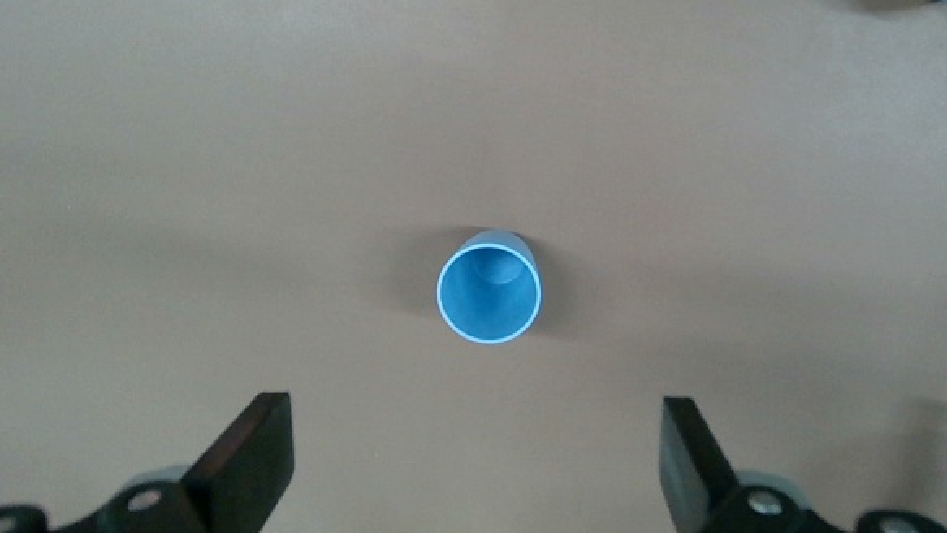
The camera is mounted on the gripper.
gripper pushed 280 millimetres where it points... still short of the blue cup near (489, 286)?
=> yes
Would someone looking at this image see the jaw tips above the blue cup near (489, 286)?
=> no
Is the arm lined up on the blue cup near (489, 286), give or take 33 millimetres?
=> no
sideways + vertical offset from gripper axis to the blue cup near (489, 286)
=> 16 millimetres left, 82 millimetres down
